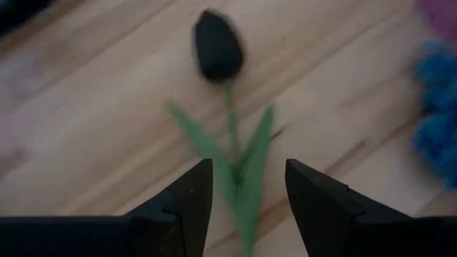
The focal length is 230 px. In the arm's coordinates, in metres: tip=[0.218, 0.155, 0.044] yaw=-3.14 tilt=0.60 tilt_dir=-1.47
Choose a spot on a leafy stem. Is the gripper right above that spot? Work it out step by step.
Leafy stem: at (243, 179)
Going straight down, the gripper lands at: (250, 175)
Offset right in the image ~ -0.005 m
Offset up in the image ~ -0.002 m
Image right, in the arm's axes = (cos(yaw), sin(yaw)) = (cos(-3.14), sin(-3.14)) = (-1.000, -0.002)
Image up, in the arm's axes = (-sin(yaw), cos(yaw)) = (0.002, -1.000)
Move = offset right * image right + offset up * image up = -0.005 * (-1.000, -0.002) + (-0.002) * (0.002, -1.000) = (0.005, 0.002) m
New position = tip + move = (0.218, 0.155) + (0.005, 0.002) = (0.223, 0.157) m
Length of the move = sqrt(0.005**2 + 0.002**2) = 0.005 m
Lined up (within 0.02 m)? 0.005 < 0.02, so yes
